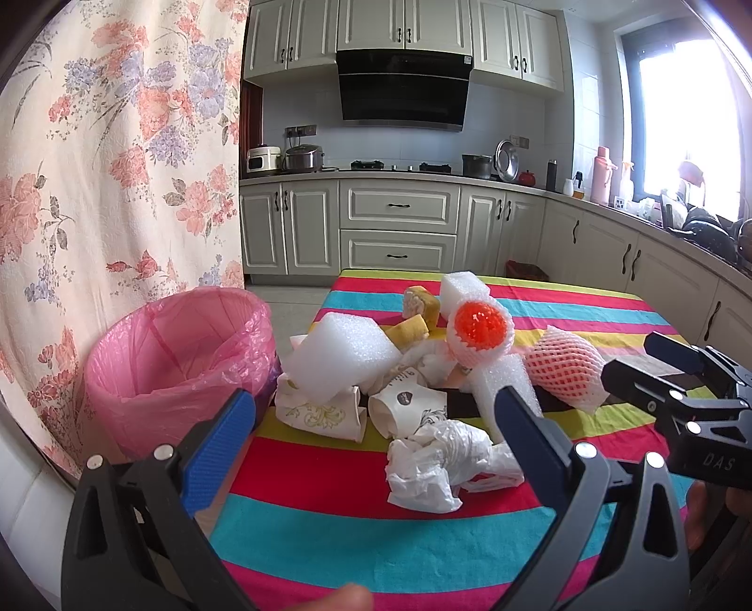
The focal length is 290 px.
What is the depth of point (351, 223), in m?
1.785
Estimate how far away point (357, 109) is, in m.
1.771
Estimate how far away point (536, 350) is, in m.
0.297
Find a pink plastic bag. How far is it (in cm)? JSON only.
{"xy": [170, 364], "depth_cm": 36.9}
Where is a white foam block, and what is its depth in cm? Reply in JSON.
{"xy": [346, 351], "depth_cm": 21.5}
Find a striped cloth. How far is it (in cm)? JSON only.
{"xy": [306, 522], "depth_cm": 17.7}
